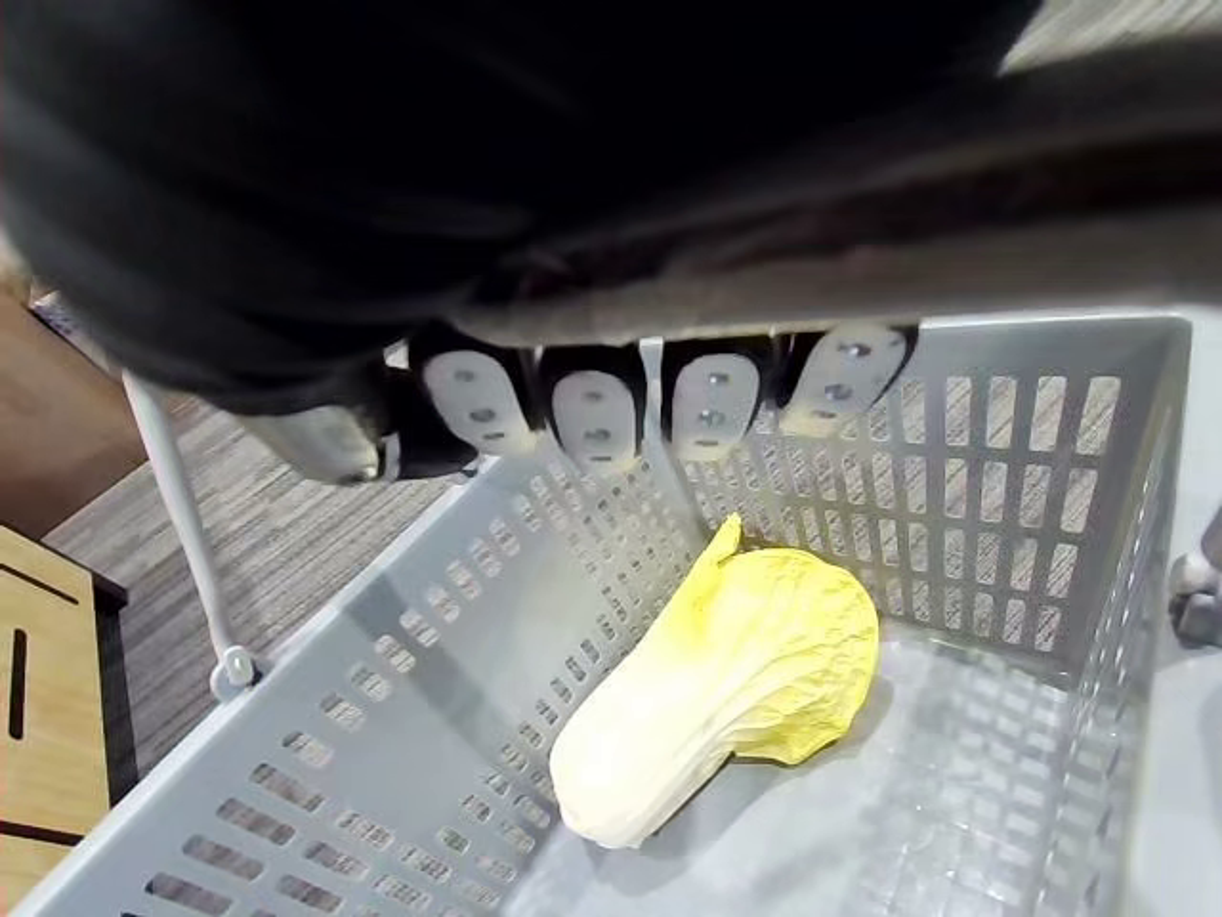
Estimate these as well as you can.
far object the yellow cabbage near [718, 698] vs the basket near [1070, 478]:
the yellow cabbage
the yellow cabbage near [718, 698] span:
0.167 metres
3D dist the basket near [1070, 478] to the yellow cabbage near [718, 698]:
0.164 metres
